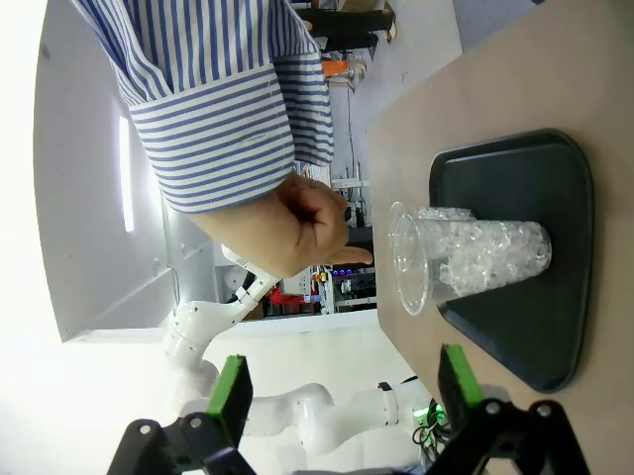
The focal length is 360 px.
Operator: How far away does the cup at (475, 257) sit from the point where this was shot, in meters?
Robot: Around 0.284 meters.
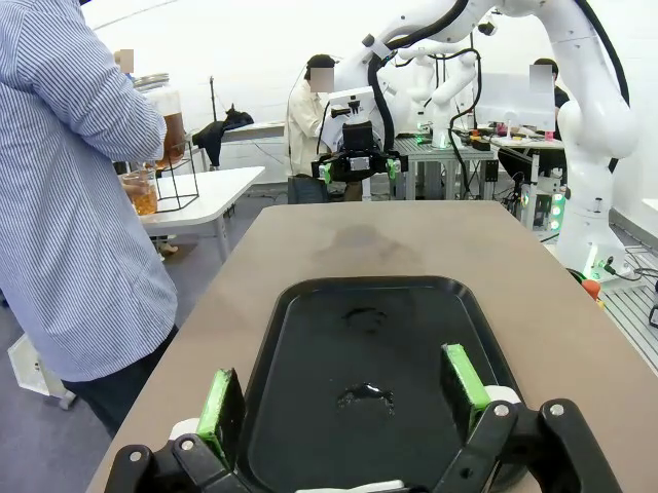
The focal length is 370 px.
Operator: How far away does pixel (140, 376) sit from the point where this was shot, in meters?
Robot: Around 0.495 meters.
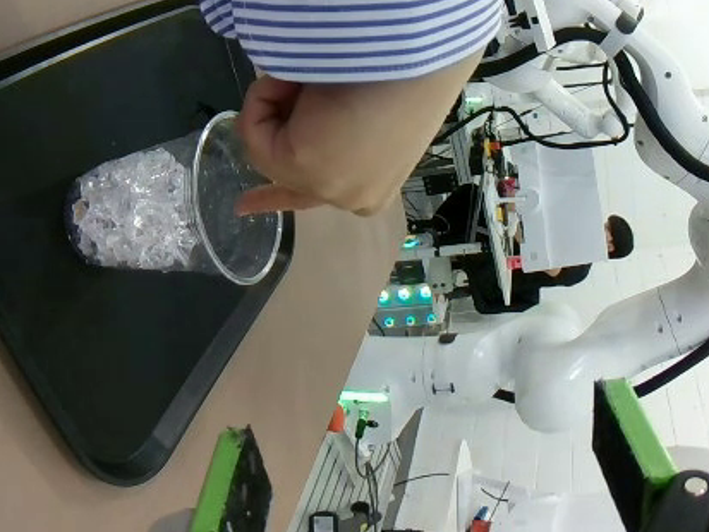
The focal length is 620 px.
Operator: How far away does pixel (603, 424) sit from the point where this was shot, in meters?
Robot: Around 0.133 meters.
